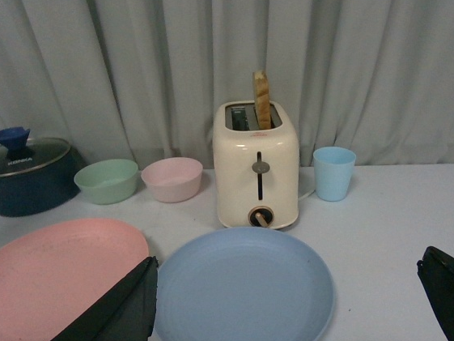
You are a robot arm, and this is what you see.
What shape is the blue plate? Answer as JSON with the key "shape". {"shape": "round"}
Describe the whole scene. A white table stands in front of a pale grey curtain, with a toaster, two small bowls, a light blue cup and a dark lidded pot towards the back. A pink plate and a blue plate lie nearer the camera. Dark gripper fingers show at the lower left and the right edge.
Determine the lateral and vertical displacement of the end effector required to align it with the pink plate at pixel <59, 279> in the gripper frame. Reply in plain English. 27.0 cm left and 26.1 cm down, roughly.
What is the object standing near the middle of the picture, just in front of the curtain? It is a cream-coloured toaster with a slice of bread sticking out of the top.
